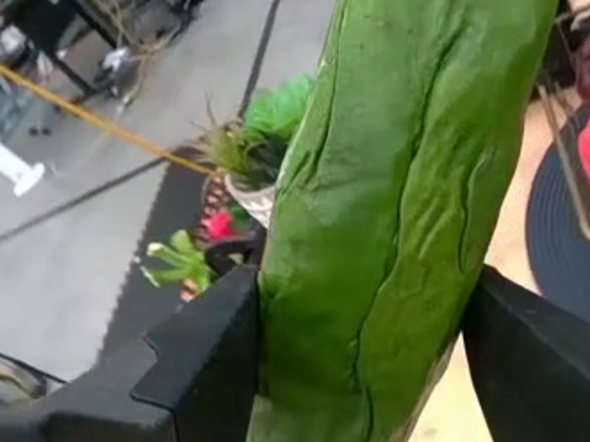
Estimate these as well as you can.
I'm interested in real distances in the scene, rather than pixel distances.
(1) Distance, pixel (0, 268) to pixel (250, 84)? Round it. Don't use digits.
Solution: One hundred ninety-six centimetres
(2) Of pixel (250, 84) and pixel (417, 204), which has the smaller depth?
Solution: Pixel (417, 204)
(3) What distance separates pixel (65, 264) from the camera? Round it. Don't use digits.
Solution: Three hundred thirteen centimetres
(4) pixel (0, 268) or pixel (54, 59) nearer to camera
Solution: Pixel (0, 268)
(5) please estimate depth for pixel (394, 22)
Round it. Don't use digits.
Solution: Eight centimetres
